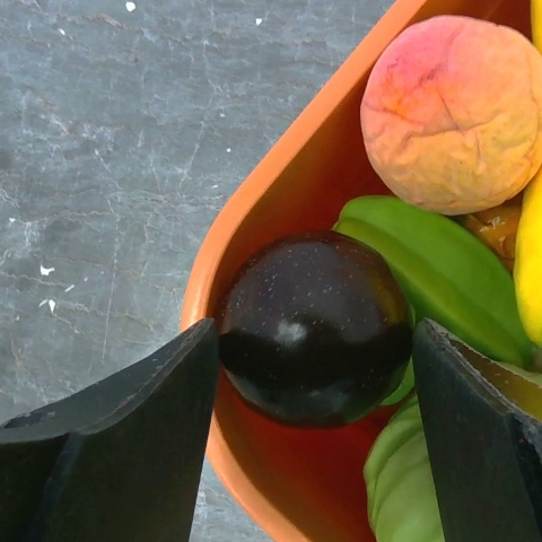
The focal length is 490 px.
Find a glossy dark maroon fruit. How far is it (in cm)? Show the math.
Pixel: (317, 328)
Edges: (315, 232), (315, 427)
Span in the image = 427 - 232 = 195 px
Actual span: about 5.9 cm
Depth = focal length * actual span / span in the image = 490 * 5.9 / 195 = 14.8 cm
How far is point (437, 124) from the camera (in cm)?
14.7
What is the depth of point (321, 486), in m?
0.176
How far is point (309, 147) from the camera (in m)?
0.163
